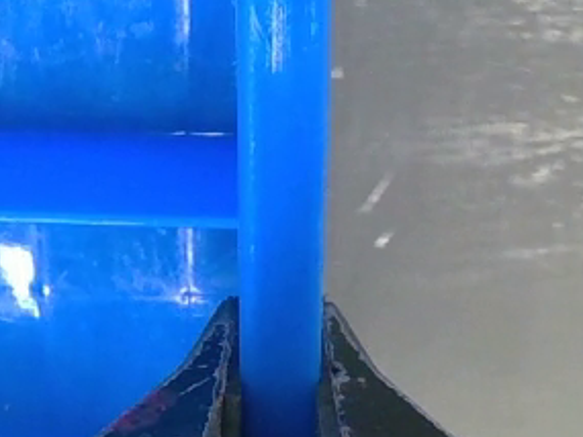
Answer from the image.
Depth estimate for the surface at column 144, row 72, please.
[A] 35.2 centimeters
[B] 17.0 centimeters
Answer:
[B]
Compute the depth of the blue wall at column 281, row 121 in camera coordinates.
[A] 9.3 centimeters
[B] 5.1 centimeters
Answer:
[A]
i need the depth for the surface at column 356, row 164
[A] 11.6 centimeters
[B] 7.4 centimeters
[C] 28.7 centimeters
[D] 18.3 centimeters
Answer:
[D]
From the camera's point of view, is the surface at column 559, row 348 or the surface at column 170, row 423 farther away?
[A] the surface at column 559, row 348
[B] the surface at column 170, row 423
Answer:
[A]
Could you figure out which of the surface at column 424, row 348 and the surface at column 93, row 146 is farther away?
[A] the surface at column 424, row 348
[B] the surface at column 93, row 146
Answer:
[A]
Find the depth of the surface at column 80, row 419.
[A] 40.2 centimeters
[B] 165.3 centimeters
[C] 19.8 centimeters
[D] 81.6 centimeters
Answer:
[C]
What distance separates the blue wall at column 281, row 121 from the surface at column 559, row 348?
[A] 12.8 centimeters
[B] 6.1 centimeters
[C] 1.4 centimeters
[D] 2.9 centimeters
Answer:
[A]
